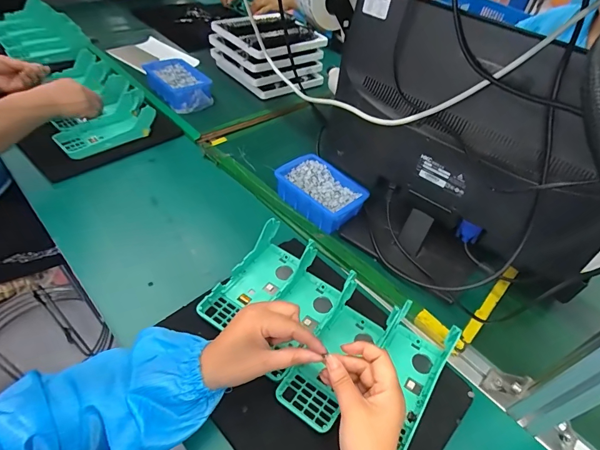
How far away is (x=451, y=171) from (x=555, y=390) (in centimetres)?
28.9

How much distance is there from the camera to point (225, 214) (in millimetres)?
657

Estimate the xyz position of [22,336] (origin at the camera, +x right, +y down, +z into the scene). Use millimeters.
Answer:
(-874, 356, 1235)

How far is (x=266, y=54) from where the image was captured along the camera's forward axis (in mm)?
829

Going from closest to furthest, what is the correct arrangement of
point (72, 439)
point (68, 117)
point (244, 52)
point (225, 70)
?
point (72, 439) → point (68, 117) → point (244, 52) → point (225, 70)

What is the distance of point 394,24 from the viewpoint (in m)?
0.477

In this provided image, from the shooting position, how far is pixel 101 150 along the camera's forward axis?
2.406ft

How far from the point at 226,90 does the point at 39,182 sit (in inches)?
17.16

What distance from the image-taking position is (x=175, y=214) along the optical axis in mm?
661

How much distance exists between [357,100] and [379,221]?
0.656 ft

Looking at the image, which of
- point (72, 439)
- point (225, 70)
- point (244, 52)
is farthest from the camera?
point (225, 70)

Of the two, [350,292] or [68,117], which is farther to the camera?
[68,117]

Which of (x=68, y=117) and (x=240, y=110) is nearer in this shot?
(x=68, y=117)

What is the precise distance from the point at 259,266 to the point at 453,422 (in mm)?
327

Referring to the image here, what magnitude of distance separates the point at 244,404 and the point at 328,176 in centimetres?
38.4

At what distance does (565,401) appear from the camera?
34.7 cm

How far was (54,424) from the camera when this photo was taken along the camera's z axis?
367 millimetres

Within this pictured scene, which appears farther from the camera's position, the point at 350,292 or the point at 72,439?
the point at 350,292

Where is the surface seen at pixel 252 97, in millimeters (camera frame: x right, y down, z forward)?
(-114, -321, 910)

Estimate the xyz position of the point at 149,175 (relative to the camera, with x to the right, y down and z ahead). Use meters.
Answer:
(-0.275, -0.091, 0.694)

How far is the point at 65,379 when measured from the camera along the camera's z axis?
399mm

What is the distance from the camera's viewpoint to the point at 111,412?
1.177ft

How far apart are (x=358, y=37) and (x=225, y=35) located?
19.47 inches
